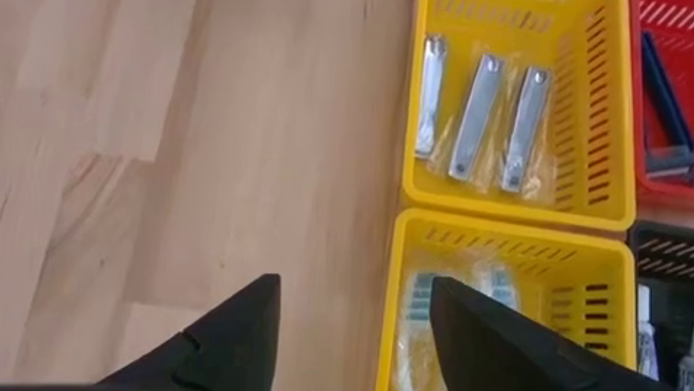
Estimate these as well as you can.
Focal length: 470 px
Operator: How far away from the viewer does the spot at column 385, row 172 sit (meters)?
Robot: 0.282
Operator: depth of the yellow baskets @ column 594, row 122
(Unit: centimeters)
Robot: 26.5
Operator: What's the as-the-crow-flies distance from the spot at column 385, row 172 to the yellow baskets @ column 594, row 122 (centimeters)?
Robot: 11.7
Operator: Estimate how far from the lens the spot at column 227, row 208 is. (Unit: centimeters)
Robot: 26.5
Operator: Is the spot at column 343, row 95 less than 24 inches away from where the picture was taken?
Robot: Yes.
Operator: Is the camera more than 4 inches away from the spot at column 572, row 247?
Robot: Yes.
